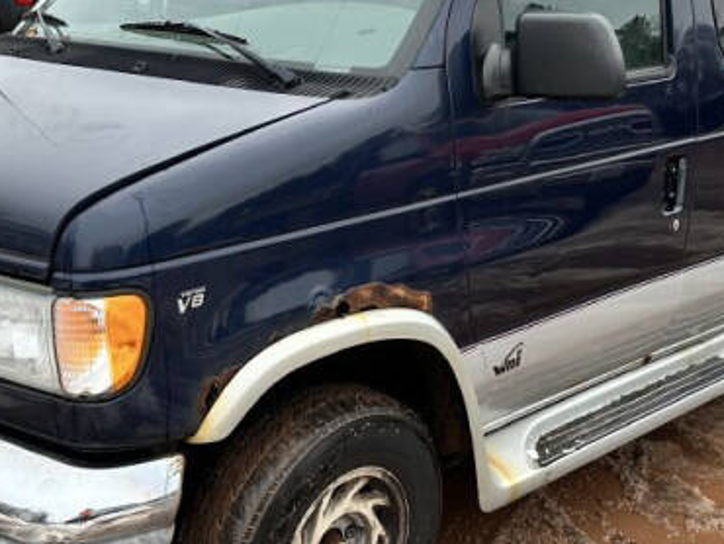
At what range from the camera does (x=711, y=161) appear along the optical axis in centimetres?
359

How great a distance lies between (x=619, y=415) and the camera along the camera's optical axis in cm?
339

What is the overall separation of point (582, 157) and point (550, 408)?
2.46 ft

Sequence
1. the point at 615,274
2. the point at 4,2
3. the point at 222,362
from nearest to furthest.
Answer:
1. the point at 222,362
2. the point at 615,274
3. the point at 4,2

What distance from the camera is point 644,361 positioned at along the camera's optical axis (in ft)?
12.0

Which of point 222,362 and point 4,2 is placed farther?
point 4,2

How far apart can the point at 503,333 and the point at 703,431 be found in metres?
1.79

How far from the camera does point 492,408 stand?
10.0 feet

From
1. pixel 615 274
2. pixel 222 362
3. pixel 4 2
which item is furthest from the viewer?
pixel 4 2

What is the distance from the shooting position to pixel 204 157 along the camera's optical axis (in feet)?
7.61

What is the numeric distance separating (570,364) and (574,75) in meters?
0.97

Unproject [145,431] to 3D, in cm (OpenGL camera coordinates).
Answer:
(-44, -32, -228)

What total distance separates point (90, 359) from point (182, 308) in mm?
203

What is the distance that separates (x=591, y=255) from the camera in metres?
3.22

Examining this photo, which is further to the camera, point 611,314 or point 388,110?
point 611,314

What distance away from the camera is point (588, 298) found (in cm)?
326

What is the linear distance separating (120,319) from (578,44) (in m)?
1.29

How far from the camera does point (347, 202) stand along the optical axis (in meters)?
2.51

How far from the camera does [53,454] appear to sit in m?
2.32

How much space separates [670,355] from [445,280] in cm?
133

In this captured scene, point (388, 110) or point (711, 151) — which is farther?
point (711, 151)

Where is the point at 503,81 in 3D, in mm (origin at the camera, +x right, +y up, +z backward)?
(359, 484, -2809)

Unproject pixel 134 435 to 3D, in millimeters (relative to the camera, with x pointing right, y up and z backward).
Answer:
(-458, -328, -2270)
